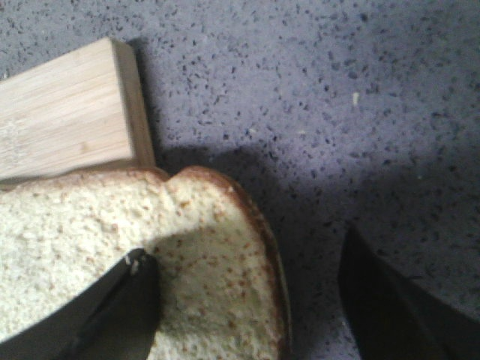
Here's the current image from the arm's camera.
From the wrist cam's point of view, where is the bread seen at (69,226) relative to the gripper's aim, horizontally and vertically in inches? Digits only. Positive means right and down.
(-2.6, -0.1)
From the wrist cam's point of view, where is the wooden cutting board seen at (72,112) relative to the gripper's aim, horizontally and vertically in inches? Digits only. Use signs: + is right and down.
(-2.9, -1.5)
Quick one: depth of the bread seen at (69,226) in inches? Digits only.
5.5
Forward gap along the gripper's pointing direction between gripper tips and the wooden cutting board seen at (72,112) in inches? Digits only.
2.4
